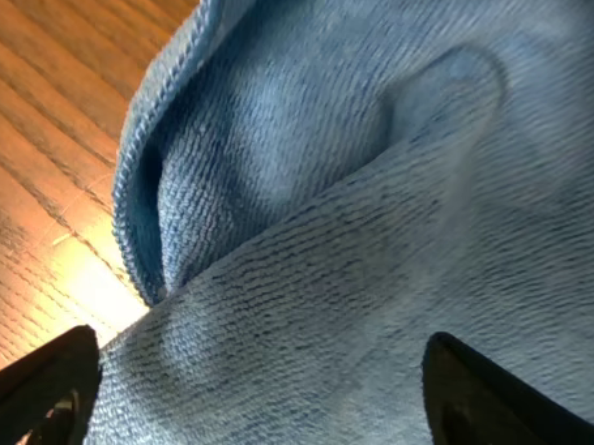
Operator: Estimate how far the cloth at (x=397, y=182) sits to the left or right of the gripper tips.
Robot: 36 mm to the right
